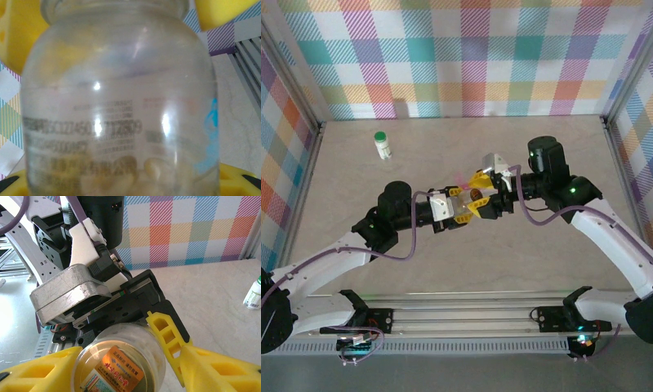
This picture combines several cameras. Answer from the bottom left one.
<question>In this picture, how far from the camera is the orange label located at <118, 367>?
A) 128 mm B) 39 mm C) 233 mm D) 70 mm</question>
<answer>D)</answer>
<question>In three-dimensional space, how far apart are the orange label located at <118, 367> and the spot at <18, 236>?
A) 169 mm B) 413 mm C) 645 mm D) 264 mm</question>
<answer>B)</answer>
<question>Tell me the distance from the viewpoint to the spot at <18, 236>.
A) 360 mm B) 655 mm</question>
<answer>A)</answer>
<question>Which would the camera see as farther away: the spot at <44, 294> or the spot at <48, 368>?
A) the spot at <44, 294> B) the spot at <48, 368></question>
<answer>A)</answer>
